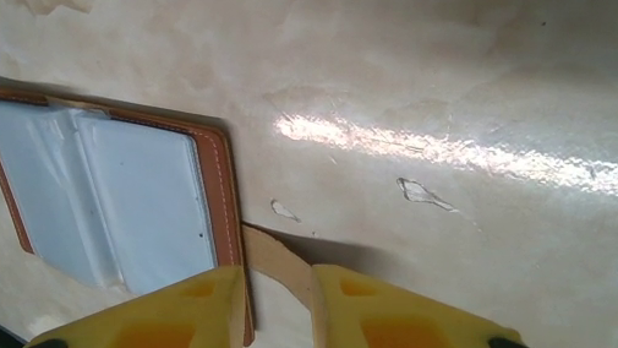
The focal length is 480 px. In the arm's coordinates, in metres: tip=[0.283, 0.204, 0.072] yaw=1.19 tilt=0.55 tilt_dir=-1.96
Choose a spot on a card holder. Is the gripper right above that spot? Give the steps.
Card holder: pixel (116, 186)
Spot straight below the gripper: (388, 147)
Gap right in the image ≈ -0.109 m
Gap up in the image ≈ -0.046 m
Image right, in the arm's axes = (cos(yaw), sin(yaw)) = (cos(1.19), sin(1.19)) = (0.372, 0.928)
Image up, in the arm's axes = (-sin(yaw), cos(yaw)) = (-0.928, 0.372)
Move = gap right × image right + gap up × image up = -0.109 × (0.372, 0.928) + (-0.046) × (-0.928, 0.372) = (0.002, -0.118) m
Target = tip + move = (0.283, 0.204) + (0.002, -0.118) = (0.285, 0.086) m
Distance to move = √(0.002² + (-0.118)²) = 0.118 m
Lined up (within 0.02 m)? 0.118 ≥ 0.02, so no
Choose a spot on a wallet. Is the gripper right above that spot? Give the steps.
Wallet: pixel (229, 223)
Spot straight below the gripper: (388, 147)
Gap right in the image ≈ -0.056 m
Gap up in the image ≈ -0.047 m
Image right, in the arm's axes = (cos(yaw), sin(yaw)) = (cos(1.19), sin(1.19)) = (0.372, 0.928)
Image up, in the arm's axes = (-sin(yaw), cos(yaw)) = (-0.928, 0.372)
Move = gap right × image right + gap up × image up = -0.056 × (0.372, 0.928) + (-0.047) × (-0.928, 0.372) = (0.023, -0.069) m
Target = tip + move = (0.283, 0.204) + (0.023, -0.069) = (0.306, 0.135) m
Distance to move = √(0.023² + (-0.069)²) = 0.073 m
Lined up (within 0.02 m)? 0.073 ≥ 0.02, so no
